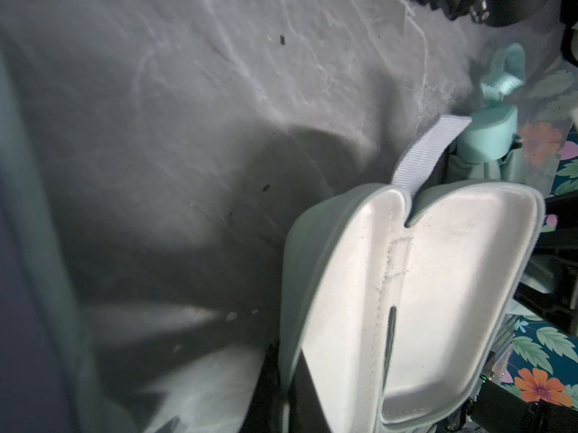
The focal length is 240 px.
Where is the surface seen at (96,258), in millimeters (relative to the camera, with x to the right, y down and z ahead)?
(-55, 11, 69)

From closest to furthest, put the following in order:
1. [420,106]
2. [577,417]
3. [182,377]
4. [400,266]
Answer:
[182,377] < [400,266] < [420,106] < [577,417]

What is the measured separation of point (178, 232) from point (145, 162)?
2.3 centimetres

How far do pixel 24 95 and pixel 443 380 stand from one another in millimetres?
234

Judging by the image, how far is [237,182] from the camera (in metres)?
0.089

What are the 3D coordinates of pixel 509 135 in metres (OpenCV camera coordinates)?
(0.136, -0.046, 0.149)

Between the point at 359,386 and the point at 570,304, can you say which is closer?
the point at 359,386

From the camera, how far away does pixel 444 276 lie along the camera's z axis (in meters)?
0.138

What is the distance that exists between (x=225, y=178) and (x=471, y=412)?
482mm

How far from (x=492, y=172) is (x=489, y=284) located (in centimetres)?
6.5

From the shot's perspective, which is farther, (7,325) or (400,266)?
(400,266)

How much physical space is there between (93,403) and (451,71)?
0.238 m

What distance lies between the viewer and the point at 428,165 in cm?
12.1

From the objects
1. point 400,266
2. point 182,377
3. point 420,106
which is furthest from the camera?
point 420,106

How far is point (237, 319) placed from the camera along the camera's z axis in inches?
4.04

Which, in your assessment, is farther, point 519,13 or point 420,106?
point 420,106

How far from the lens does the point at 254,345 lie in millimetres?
111

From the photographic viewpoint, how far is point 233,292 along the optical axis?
9.9 centimetres

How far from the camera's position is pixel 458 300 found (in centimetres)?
14.8

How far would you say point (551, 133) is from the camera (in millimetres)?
387

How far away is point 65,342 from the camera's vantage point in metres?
0.068

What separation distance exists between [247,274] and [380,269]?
0.194 ft

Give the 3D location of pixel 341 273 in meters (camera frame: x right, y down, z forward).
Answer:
(0.021, 0.022, 0.099)
